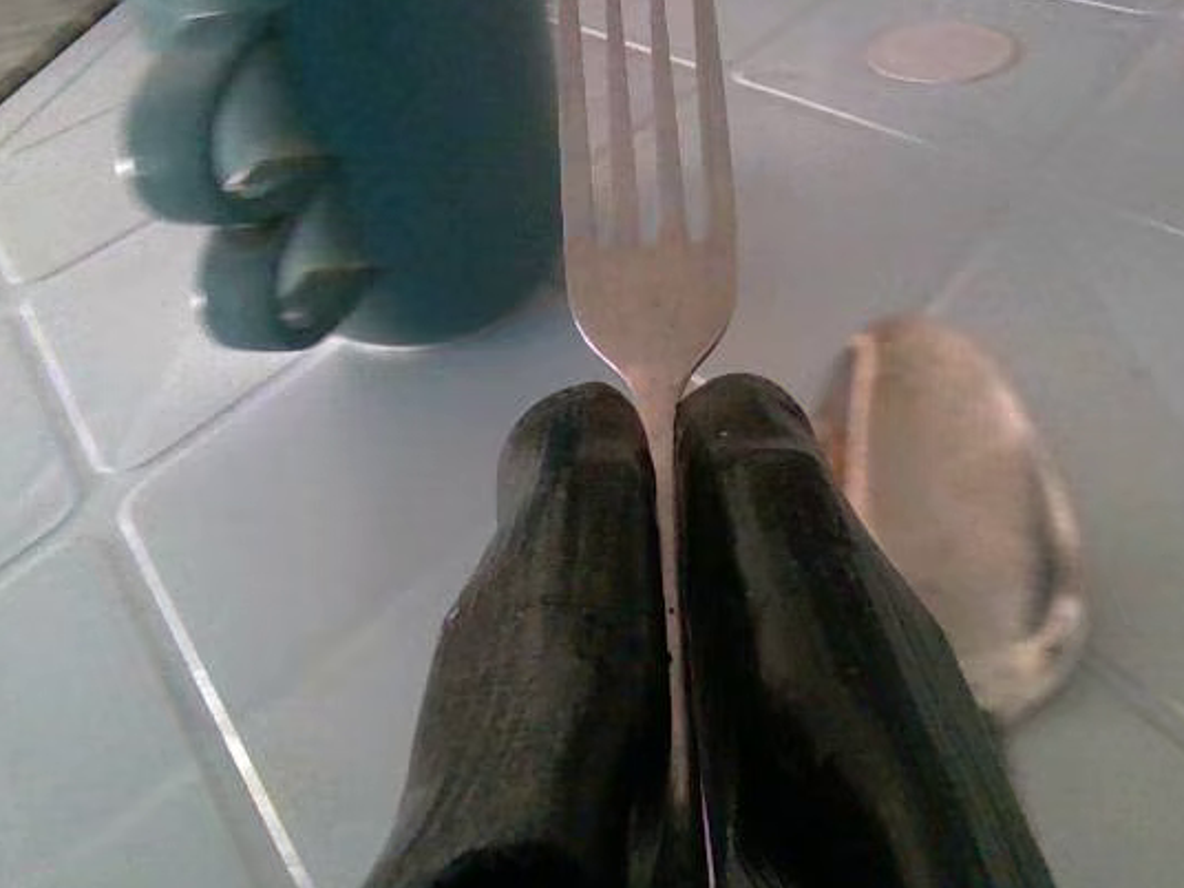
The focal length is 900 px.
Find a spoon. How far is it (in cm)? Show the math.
Pixel: (959, 500)
Edges: (859, 335), (1074, 661)
Size in the image = sqrt((1074 - 859)^2 + (661 - 335)^2) = 391 px
Actual size: about 5.5 cm
Depth = focal length * actual size / size in the image = 900 * 5.5 / 391 = 12.7 cm
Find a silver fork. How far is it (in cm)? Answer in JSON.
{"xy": [650, 297], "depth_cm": 11.6}
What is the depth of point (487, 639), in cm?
6.3
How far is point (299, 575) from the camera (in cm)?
15.6
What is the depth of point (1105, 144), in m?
0.217
